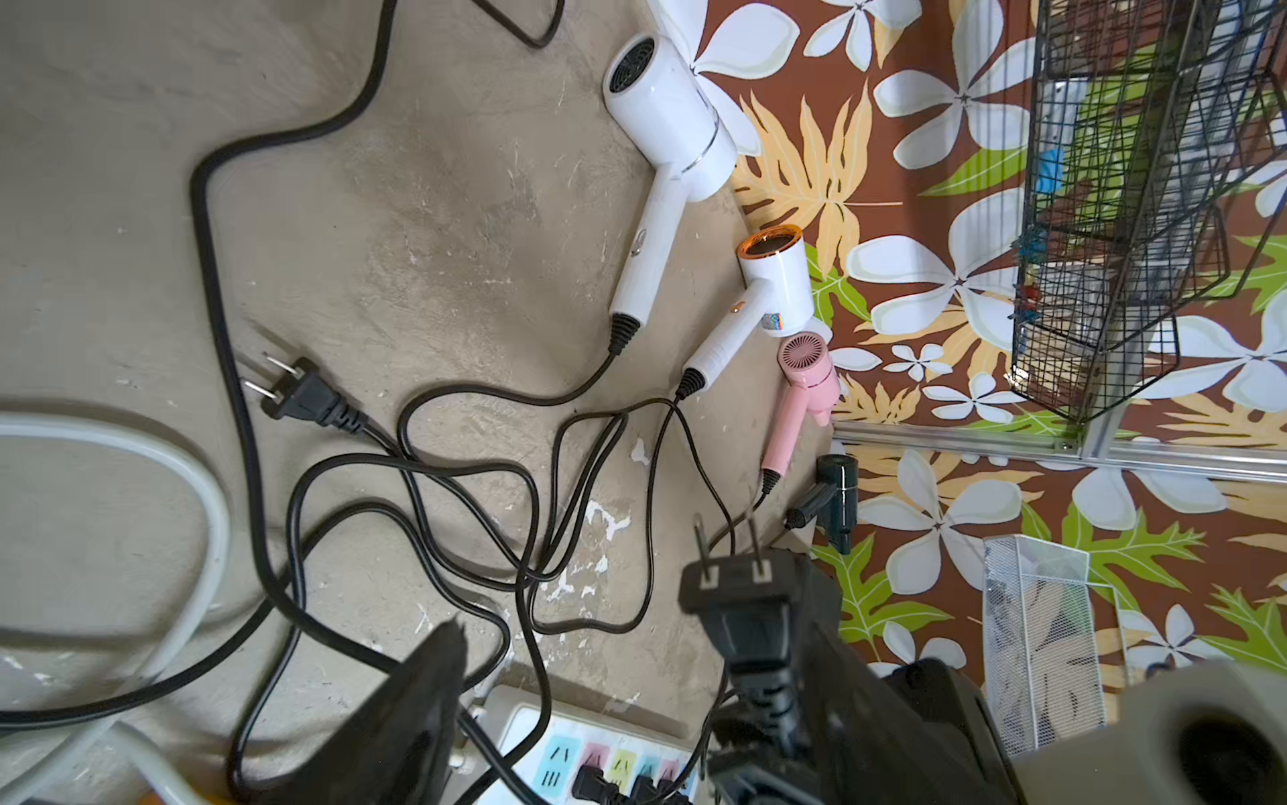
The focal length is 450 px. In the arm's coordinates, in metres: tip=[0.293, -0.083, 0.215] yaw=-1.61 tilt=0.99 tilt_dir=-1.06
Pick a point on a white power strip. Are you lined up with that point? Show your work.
White power strip: pixel (632, 753)
Going straight down, the gripper lands at: (308, 503)
Error right in the image ~ 0.217 m
Error up in the image ~ -0.236 m
Image right, in the arm's axes = (cos(yaw), sin(yaw)) = (cos(-1.61), sin(-1.61)) = (-0.039, -0.999)
Image up, in the arm's axes = (-sin(yaw), cos(yaw)) = (0.999, -0.039)
Move = error right * image right + error up * image up = 0.217 * (-0.039, -0.999) + (-0.236) * (0.999, -0.039) = (-0.244, -0.208) m
Target = tip + move = (0.293, -0.083) + (-0.244, -0.208) = (0.049, -0.291) m
Distance to move = sqrt((-0.244)**2 + (-0.208)**2) = 0.321 m
Lined up (within 0.02 m)? 0.321 >= 0.02, so no
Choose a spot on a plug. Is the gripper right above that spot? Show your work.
Plug: pixel (301, 395)
Going straight down, the gripper lands at: (308, 503)
Error right in the image ~ -0.006 m
Error up in the image ~ 0.049 m
Image right, in the arm's axes = (cos(yaw), sin(yaw)) = (cos(-1.61), sin(-1.61)) = (-0.039, -0.999)
Image up, in the arm's axes = (-sin(yaw), cos(yaw)) = (0.999, -0.039)
Move = error right * image right + error up * image up = -0.006 * (-0.039, -0.999) + 0.049 * (0.999, -0.039) = (0.049, 0.004) m
Target = tip + move = (0.293, -0.083) + (0.049, 0.004) = (0.342, -0.079) m
Distance to move = sqrt(0.049**2 + 0.004**2) = 0.049 m
Lined up (within 0.02 m)? 0.049 >= 0.02, so no
